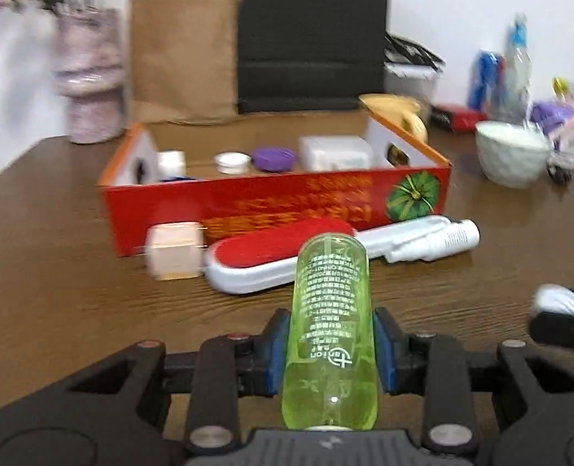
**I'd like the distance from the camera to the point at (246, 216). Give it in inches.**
14.2 inches.

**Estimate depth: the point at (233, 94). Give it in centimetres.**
68.3 centimetres.

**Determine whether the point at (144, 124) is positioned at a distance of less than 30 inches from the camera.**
Yep.

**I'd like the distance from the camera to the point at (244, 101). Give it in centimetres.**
67.2 centimetres.

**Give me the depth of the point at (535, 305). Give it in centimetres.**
18.8 centimetres.

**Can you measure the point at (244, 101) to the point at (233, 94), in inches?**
1.2 inches.

